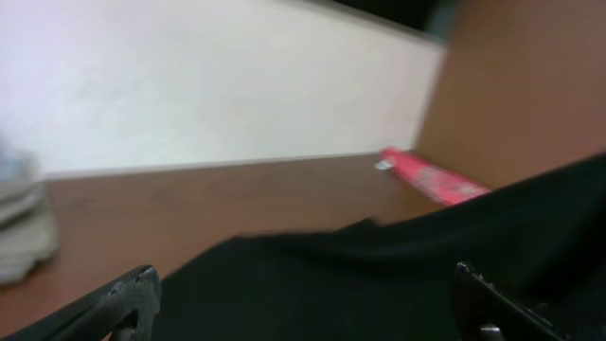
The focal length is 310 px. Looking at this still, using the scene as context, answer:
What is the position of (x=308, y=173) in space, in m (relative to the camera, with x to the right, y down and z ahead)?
(0.007, 0.007, 0.758)

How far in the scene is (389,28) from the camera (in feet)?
2.769

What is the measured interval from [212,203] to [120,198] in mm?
145

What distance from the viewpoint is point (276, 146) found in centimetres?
77.1

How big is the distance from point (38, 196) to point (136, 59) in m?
0.283

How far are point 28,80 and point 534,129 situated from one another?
42.60 inches

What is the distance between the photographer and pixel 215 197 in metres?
0.562

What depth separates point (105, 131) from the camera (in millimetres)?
532

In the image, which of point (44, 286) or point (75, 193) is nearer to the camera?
point (44, 286)

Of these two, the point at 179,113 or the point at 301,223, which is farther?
the point at 179,113

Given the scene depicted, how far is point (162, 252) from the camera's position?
0.403 m

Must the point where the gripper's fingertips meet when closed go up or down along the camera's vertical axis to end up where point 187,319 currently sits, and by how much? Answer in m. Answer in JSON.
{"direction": "down", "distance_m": 0.101}

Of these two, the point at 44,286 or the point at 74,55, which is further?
the point at 74,55

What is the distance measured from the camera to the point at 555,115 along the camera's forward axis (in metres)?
0.772

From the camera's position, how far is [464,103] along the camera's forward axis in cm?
95.3

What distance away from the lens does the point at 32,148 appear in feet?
1.574

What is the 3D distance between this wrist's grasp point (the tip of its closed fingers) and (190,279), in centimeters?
26.7

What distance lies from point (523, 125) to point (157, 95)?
0.907 m

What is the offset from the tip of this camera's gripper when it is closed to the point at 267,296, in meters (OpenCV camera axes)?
(-0.038, 0.095, 0.221)

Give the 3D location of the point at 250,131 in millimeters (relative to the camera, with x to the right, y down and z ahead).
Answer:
(-126, -91, 708)

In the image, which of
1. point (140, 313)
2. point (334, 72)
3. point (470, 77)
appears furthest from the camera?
point (470, 77)

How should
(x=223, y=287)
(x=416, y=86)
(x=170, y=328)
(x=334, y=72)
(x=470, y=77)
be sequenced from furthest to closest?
(x=416, y=86) → (x=470, y=77) → (x=334, y=72) → (x=223, y=287) → (x=170, y=328)

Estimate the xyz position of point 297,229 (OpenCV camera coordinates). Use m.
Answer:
(-0.013, 0.098, 0.517)

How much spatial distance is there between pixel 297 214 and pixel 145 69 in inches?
14.61

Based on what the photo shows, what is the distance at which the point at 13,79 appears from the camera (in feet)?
1.436

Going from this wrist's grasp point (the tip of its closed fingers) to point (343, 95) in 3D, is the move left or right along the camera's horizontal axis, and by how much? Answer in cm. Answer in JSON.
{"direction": "right", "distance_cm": 10.5}

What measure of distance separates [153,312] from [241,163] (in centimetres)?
64.9
